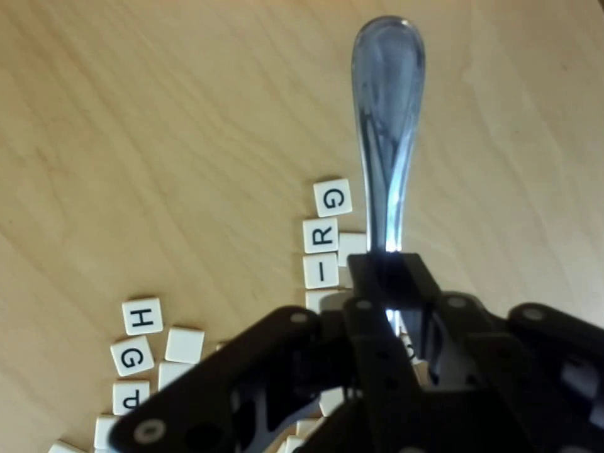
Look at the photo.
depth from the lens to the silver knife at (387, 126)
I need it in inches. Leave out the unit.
5.9
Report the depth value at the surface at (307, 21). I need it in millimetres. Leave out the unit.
239
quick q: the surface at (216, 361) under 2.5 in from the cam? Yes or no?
No.
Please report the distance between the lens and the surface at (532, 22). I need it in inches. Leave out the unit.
9.9
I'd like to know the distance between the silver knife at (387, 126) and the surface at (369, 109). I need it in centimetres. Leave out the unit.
0.8
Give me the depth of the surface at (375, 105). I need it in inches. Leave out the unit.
5.9
